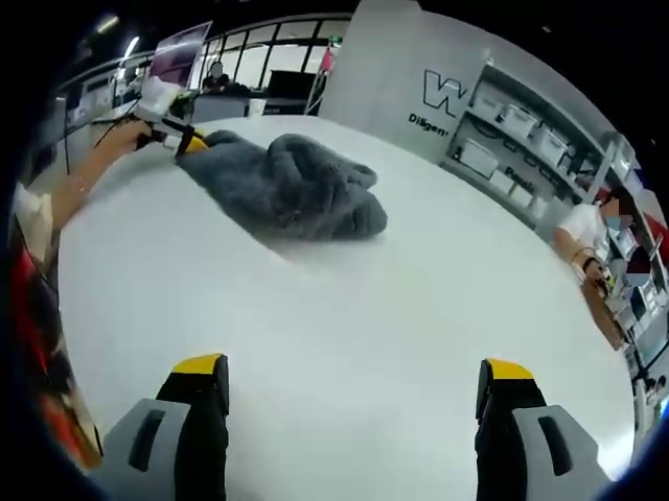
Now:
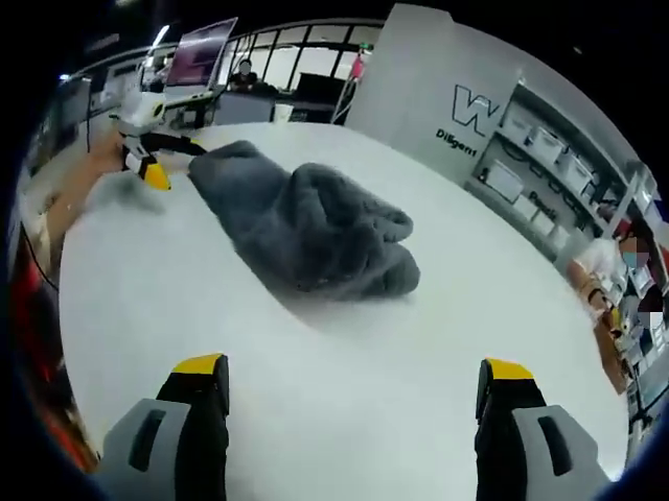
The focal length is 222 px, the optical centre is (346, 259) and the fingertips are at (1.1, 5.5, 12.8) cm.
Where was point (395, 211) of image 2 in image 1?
[361, 166]
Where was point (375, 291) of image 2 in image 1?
[346, 230]
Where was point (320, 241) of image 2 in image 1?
[295, 190]
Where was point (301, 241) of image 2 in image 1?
[279, 191]
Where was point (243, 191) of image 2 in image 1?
[226, 167]
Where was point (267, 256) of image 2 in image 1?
[250, 207]
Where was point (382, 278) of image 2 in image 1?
[351, 216]
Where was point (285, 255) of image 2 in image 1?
[266, 203]
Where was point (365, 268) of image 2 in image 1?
[332, 201]
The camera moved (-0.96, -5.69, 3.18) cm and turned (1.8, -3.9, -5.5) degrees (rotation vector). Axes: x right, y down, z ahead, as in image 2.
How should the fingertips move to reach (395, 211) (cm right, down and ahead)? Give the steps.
Match in image 1: (361, 166)
Lens distortion: too large to triangulate
Depth by eye ≈ 24.9 cm
Right of the camera ≈ 5.6 cm
Down from the camera ≈ -5.6 cm
From the fingertips = (right, down, depth) − fingertips = (5.6, -5.6, 24.9) − (1.1, 5.5, 12.8) = (4.5, -11.1, 12.1) cm
Is that point where the fingertips would close? no
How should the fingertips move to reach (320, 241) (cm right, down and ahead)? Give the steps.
Match in image 1: (295, 190)
Lens distortion: too large to triangulate
Depth by eye ≈ 19.4 cm
Right of the camera = (x − centre x) × depth ÷ focal length = (320 − 346) × 19.4 ÷ 222 = -2.3 cm
Down from the camera = (y − centre y) × depth ÷ focal length = (241 − 259) × 19.4 ÷ 222 = -1.6 cm
From the fingertips = (right, down, depth) − fingertips = (-2.3, -1.6, 19.4) − (1.1, 5.5, 12.8) = (-3.4, -7.1, 6.6) cm
Is that point where the fingertips would close? no
